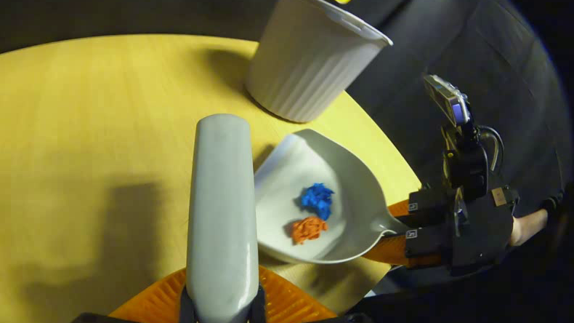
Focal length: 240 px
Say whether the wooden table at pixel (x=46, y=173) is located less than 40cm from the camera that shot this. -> yes
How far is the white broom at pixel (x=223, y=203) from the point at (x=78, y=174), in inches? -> about 8.7in
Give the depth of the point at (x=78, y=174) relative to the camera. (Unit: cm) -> about 19.1cm
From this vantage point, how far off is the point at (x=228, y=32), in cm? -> about 53.0cm
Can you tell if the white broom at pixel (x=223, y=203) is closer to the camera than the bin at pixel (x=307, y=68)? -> yes
